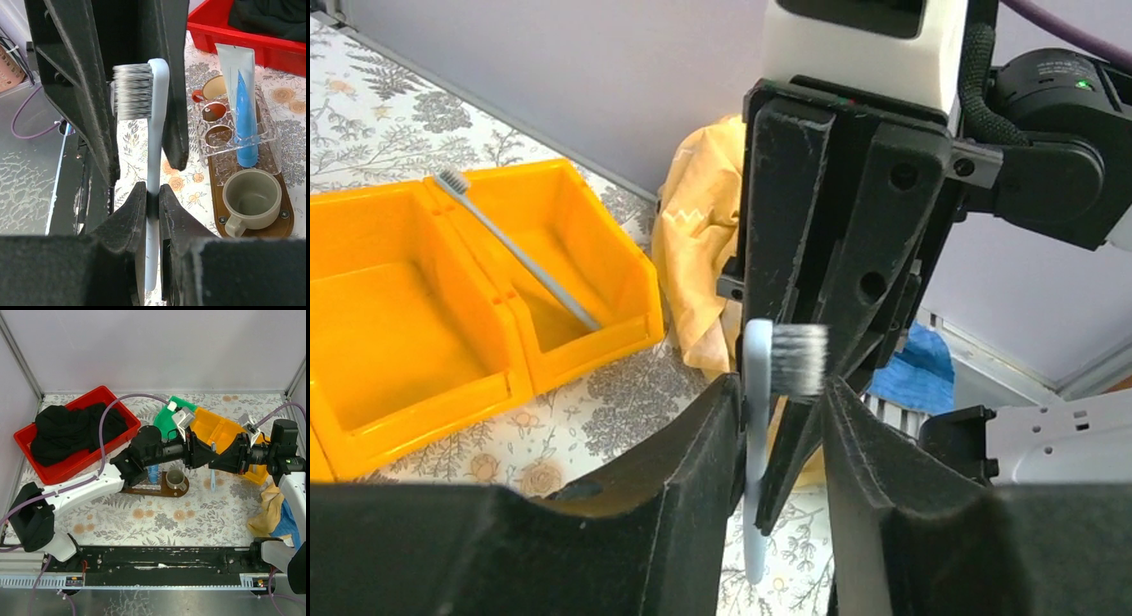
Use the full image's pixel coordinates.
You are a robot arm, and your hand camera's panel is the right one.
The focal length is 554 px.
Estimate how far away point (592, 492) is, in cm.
7.1
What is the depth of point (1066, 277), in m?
0.658
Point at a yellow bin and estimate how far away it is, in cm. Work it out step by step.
Pixel: (369, 320)
Edges: (322, 195), (444, 434)
Apparent size = sqrt((444 - 322)**2 + (434 - 195)**2) = 268 px
Physical size ~ 18.0 cm
Distance = focal length * physical size / apparent size = 554 * 18.0 / 268 = 37.2 cm
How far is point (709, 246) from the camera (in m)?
0.549
